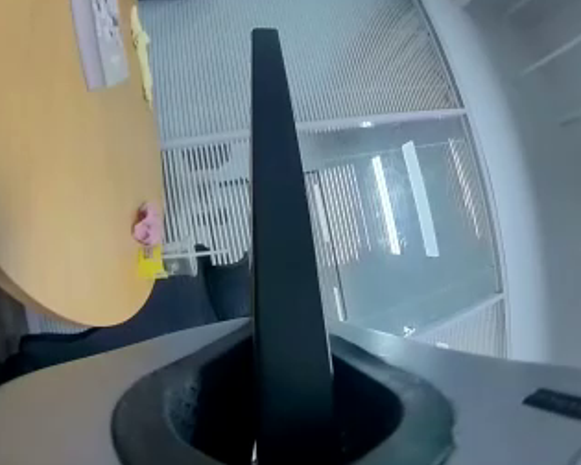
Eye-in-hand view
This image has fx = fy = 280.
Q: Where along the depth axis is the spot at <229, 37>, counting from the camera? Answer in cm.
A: about 110.2 cm
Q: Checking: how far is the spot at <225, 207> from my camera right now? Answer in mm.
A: about 1143 mm
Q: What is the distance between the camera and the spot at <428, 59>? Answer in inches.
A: about 54.6 in
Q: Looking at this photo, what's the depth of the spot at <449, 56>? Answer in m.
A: about 1.385 m
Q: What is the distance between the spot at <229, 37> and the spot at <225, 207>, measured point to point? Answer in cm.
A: about 82.4 cm
